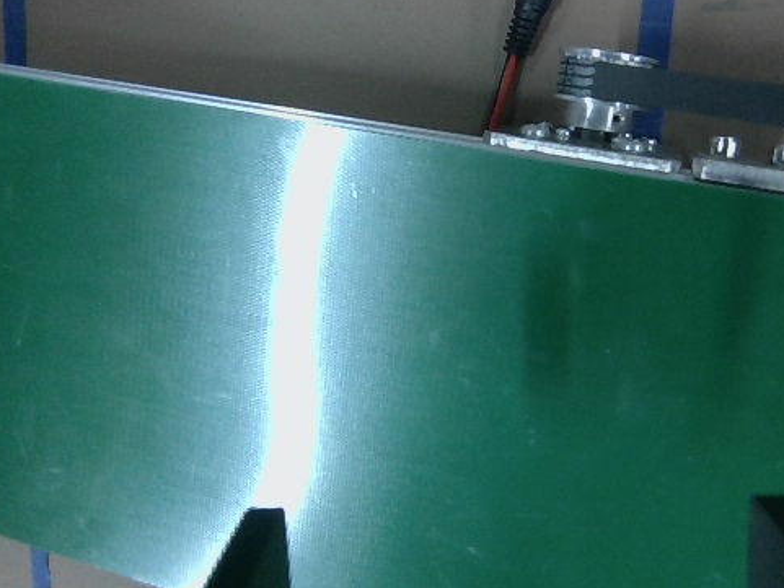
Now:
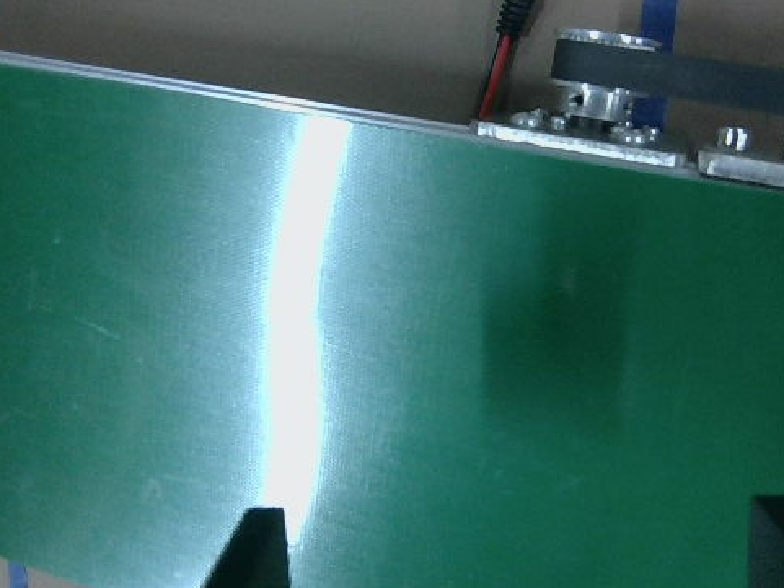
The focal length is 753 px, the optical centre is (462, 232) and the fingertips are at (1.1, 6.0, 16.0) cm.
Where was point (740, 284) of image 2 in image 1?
[733, 278]
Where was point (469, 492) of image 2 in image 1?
[469, 485]
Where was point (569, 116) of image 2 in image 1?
[573, 128]
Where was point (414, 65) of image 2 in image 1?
[426, 82]
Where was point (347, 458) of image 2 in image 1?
[348, 453]
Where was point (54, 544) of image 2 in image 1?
[68, 529]
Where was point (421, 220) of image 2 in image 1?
[430, 223]
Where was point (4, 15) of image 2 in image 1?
[40, 35]
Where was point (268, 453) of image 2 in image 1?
[269, 445]
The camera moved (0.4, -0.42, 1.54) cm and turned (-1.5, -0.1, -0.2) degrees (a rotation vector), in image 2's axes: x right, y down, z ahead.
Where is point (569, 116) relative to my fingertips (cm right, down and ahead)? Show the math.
In image 1: (573, 128)
Lens distortion: small
With the camera's turn undone = (573, 128) rotated by (1.5, 0.1, 0.2) degrees = (575, 108)
Shift in y = 108 - 116 = -8 px, too small to triangulate
Estimated depth ~ 19.5 cm
Right of the camera = (x - centre x) * depth / focal length = (569 - 462) * 19.5 / 753 = 2.8 cm
Down from the camera = (y - centre y) * depth / focal length = (116 - 232) * 19.5 / 753 = -3.0 cm
Offset = (right, down, depth) - fingertips = (2.8, -3.0, 19.5) - (1.1, 6.0, 16.0) = (1.7, -9.0, 3.5) cm
Would the fingertips close on that exact spot? no
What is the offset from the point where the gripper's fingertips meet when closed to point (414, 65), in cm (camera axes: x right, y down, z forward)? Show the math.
In image 1: (426, 82)
Lens distortion: small, but the shift is too small to rely on once the turn is undone
Estimated depth ~ 24.2 cm
Right of the camera = (x - centre x) * depth / focal length = (414 - 462) * 24.2 / 753 = -1.5 cm
Down from the camera = (y - centre y) * depth / focal length = (65 - 232) * 24.2 / 753 = -5.4 cm
Offset = (right, down, depth) - fingertips = (-1.5, -5.4, 24.2) - (1.1, 6.0, 16.0) = (-2.6, -11.4, 8.2) cm
Would the fingertips close on that exact spot? no
